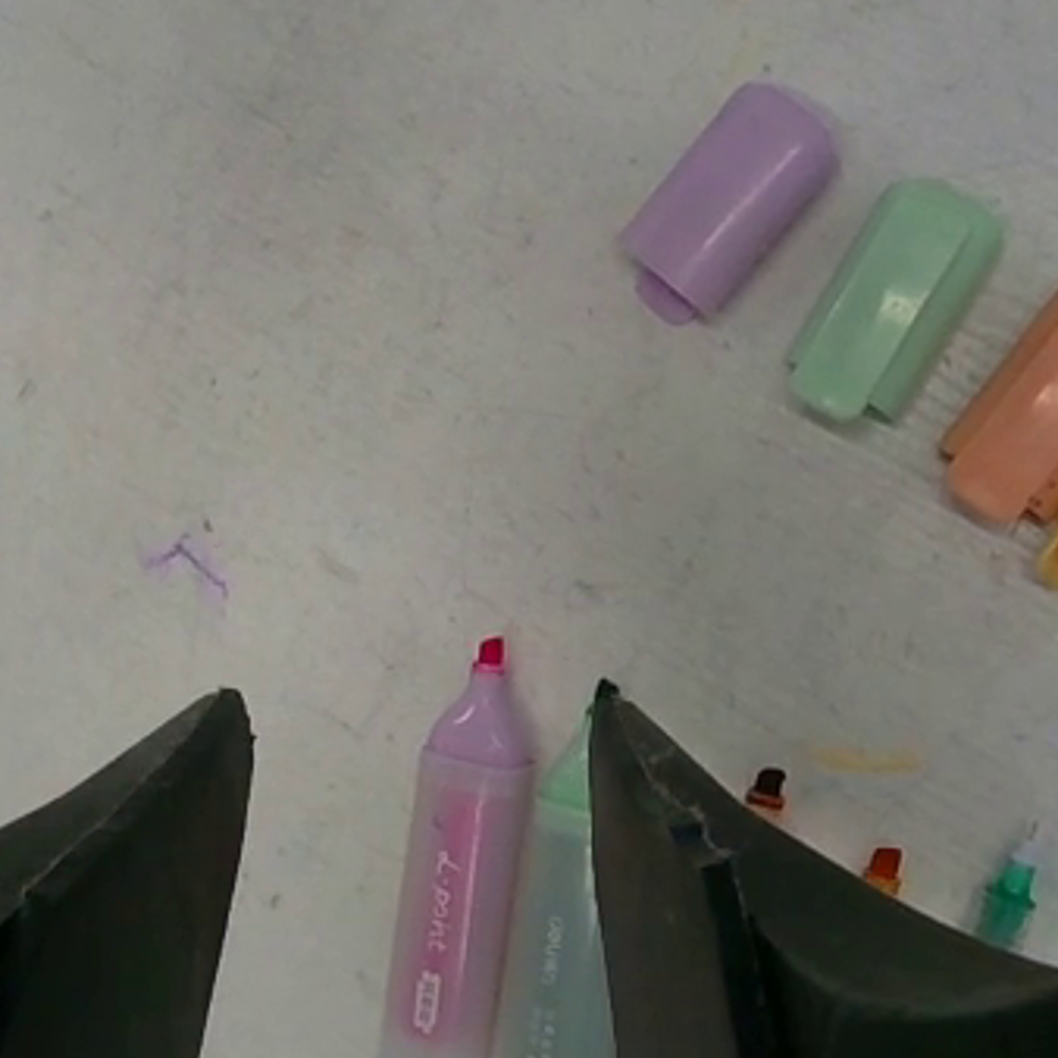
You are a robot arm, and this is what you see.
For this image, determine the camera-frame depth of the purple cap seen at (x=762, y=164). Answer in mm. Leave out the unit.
225
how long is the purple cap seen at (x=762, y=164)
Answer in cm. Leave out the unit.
4.9
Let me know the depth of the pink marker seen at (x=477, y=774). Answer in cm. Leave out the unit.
25.1
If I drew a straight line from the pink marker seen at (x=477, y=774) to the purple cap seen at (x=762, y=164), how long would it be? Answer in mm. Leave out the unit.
130
